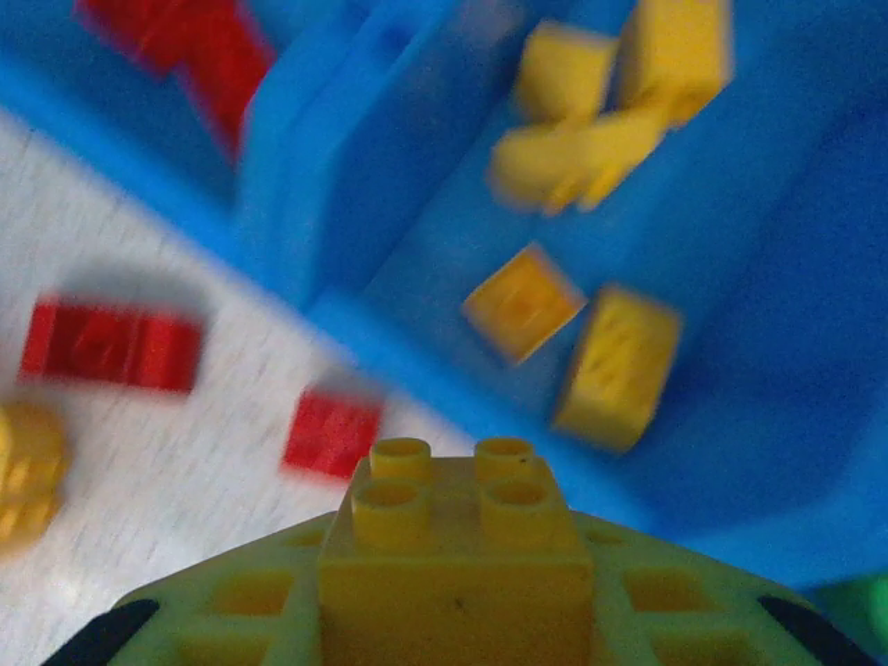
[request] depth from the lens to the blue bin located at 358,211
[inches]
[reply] Roughly 6.1 inches from the viewpoint.
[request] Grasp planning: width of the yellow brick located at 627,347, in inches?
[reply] 1.4 inches, roughly.
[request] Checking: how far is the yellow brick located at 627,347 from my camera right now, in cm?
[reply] Around 20.6 centimetres.
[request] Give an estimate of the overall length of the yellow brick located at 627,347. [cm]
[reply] Around 5.9 centimetres long.
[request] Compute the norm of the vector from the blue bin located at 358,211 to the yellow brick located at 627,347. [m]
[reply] Straight line: 0.113 metres.
